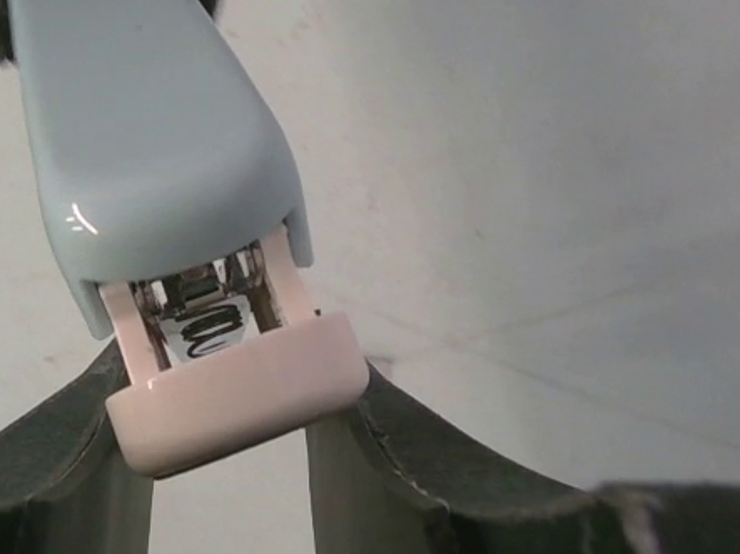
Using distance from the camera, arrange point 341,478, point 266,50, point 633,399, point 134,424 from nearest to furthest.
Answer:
point 134,424 < point 341,478 < point 633,399 < point 266,50

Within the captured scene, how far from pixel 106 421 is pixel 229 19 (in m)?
0.221

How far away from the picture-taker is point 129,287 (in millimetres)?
75

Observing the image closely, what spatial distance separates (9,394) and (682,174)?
0.258 metres

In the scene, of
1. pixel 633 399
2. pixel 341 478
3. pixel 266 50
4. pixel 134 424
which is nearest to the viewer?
pixel 134 424

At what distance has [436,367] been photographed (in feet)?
0.836

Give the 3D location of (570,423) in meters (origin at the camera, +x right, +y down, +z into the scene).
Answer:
(0.063, 0.047, 0.249)

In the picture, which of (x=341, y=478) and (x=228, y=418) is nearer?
(x=228, y=418)

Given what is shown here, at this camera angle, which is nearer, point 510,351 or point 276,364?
point 276,364

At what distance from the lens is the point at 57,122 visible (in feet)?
0.257

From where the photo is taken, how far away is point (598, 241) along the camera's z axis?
0.251 m

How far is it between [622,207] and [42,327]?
21.7 centimetres

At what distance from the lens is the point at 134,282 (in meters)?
0.075

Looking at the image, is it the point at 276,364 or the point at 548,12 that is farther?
the point at 548,12

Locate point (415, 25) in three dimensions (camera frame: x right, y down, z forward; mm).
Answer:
(15, -90, 263)

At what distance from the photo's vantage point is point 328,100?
26.5 cm

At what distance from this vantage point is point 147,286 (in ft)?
0.251

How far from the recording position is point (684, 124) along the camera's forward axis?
250 mm

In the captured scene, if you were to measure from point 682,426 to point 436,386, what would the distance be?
0.075 meters

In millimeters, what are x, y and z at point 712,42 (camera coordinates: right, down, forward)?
(108, -76, 251)

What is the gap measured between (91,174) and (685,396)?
0.219 metres

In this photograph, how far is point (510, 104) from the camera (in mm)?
257

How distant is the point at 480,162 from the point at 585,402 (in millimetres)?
86
